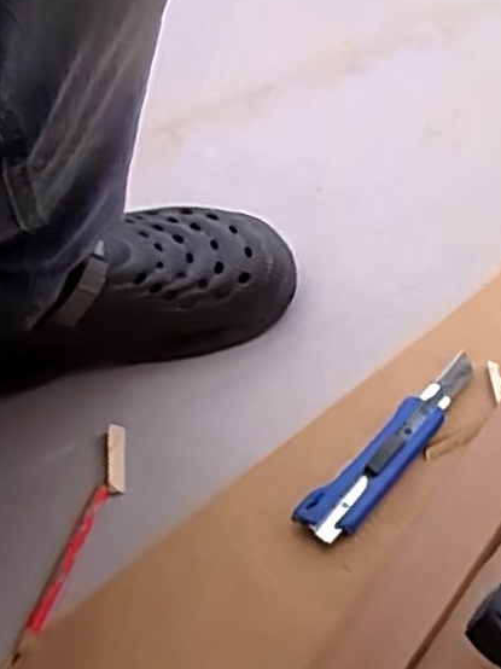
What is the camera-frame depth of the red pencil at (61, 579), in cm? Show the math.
Opposite edges: (104, 484), (16, 661)
True size across the view ≈ 13.4 cm
Size in pixels = √((104 - 16)² + (661 - 484)²) = 198 px
Focal length ≈ 860 px
Depth = focal length × true size / size in pixels = 860 × 13.4 / 198 = 58.2 cm
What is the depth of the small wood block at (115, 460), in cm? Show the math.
Opposite edges: (115, 424), (115, 495)
True size across the view ≈ 5.1 cm
Size in pixels = 495 - 424 = 71 px
Depth = focal length × true size / size in pixels = 860 × 5.1 / 71 = 61.8 cm
